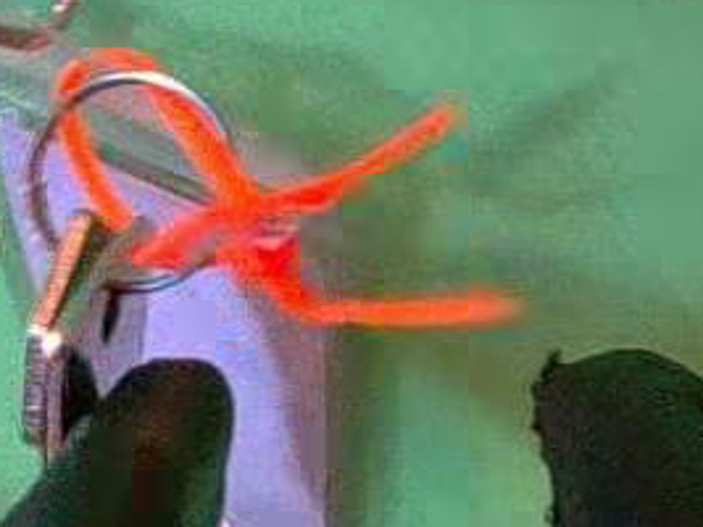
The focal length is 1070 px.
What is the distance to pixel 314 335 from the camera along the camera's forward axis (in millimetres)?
133

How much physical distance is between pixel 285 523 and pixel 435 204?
6.8cm

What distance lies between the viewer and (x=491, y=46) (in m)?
0.101

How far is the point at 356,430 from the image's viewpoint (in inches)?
5.52

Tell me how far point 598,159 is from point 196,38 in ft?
0.147

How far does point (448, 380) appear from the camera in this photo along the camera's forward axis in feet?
0.418

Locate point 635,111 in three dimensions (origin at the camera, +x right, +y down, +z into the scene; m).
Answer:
(0.026, -0.014, 0.098)

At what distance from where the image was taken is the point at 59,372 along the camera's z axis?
9.9 centimetres

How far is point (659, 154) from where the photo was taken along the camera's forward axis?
0.100 meters

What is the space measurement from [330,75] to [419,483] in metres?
0.058

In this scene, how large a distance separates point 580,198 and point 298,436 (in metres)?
0.058

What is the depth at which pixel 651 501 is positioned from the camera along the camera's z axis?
3.35 inches

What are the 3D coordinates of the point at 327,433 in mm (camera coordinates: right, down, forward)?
(-3, 23, 143)

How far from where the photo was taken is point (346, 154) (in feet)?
0.380

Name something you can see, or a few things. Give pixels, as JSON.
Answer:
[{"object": "orange cord", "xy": [243, 225]}, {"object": "key ring", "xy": [122, 172]}]
